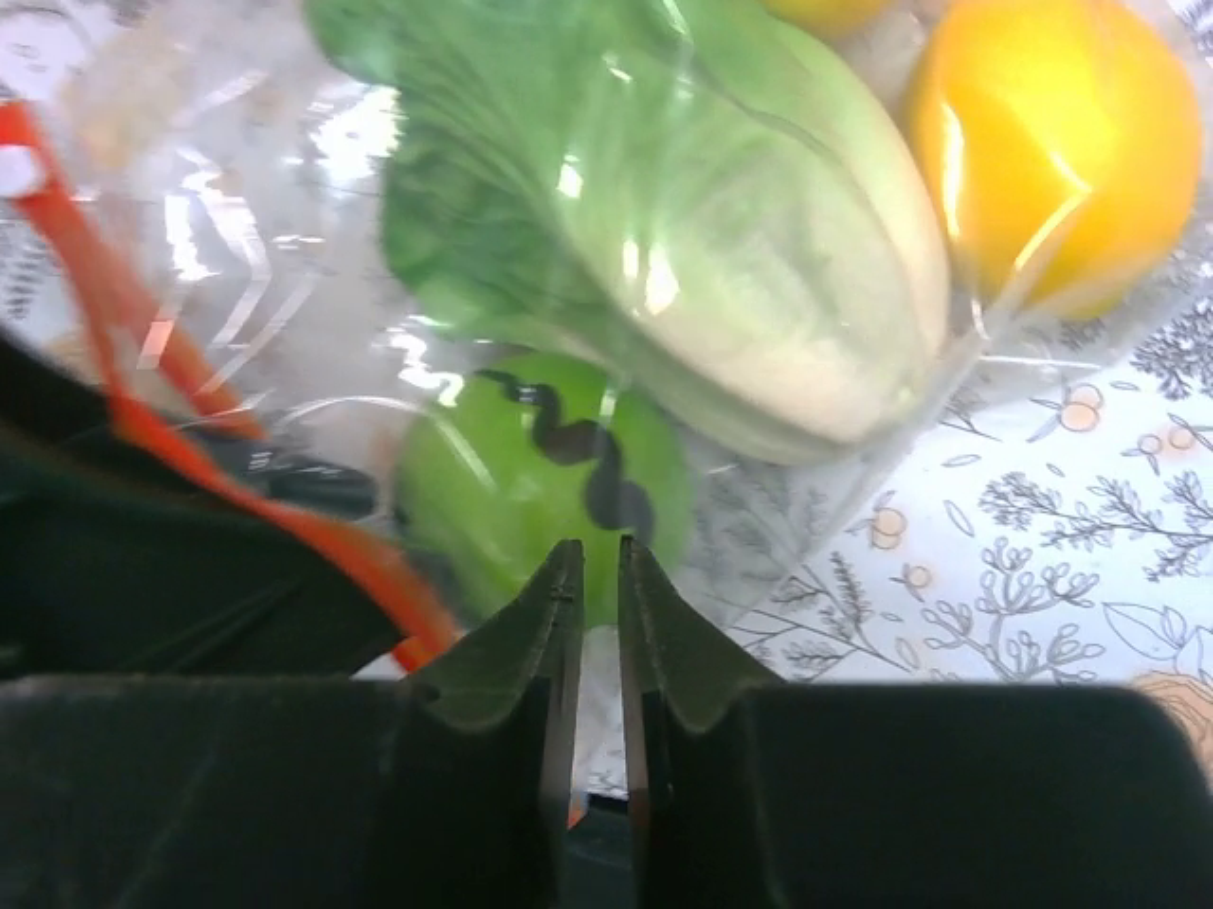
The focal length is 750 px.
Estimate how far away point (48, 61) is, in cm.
28.4
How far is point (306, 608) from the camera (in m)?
0.15
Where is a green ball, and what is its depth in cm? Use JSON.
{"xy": [544, 455], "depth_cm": 18.0}
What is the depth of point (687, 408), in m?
0.19
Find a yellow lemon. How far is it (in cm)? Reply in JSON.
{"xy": [1054, 112], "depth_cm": 16.8}
